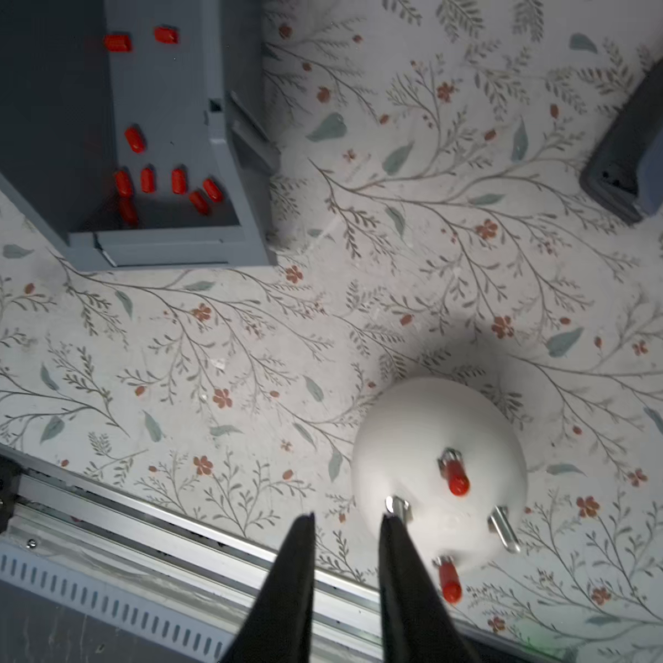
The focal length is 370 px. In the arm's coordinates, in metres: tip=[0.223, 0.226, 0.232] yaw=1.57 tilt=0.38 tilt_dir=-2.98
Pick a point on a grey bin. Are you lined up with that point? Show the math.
Grey bin: at (55, 95)
Where the gripper would land: (369, 363)
Offset right in the picture ~ -0.221 m
Offset up in the picture ~ 0.183 m
Picture right, in the arm's axes = (cos(yaw), sin(yaw)) = (cos(1.57), sin(1.57)) = (0.001, 1.000)
Picture up, in the arm's axes = (-sin(yaw), cos(yaw)) = (-1.000, 0.001)
Move = offset right * picture right + offset up * picture up = -0.221 * (0.001, 1.000) + 0.183 * (-1.000, 0.001) = (-0.183, -0.221) m
New position = tip + move = (0.223, 0.226) + (-0.183, -0.221) = (0.040, 0.005) m
Length of the move = sqrt((-0.183)**2 + (-0.221)**2) = 0.287 m
Lined up (within 0.02 m)? 0.287 >= 0.02, so no
